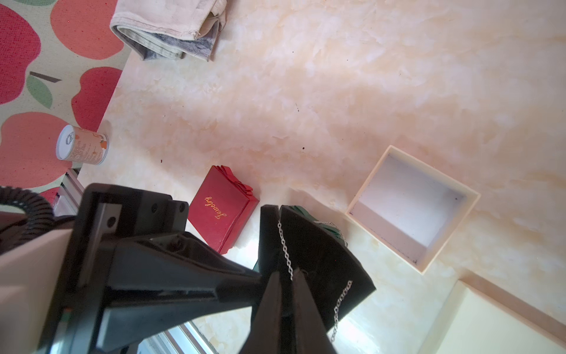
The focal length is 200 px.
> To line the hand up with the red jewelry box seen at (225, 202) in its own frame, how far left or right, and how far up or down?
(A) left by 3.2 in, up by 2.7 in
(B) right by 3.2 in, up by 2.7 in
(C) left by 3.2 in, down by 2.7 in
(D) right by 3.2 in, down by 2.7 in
C
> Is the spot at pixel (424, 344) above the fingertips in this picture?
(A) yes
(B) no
B
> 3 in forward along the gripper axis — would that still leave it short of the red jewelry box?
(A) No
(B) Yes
B
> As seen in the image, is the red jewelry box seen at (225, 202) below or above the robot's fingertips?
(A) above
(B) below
A
